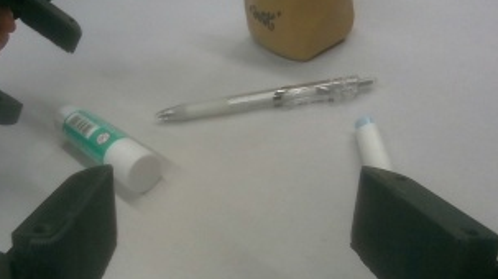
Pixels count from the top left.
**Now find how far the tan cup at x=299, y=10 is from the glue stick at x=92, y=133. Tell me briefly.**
16 cm or so.

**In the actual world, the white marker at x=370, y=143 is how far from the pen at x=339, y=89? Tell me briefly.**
About 6 cm.

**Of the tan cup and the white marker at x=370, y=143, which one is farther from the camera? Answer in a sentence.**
I'd go with the tan cup.

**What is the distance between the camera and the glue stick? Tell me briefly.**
Around 23 cm.

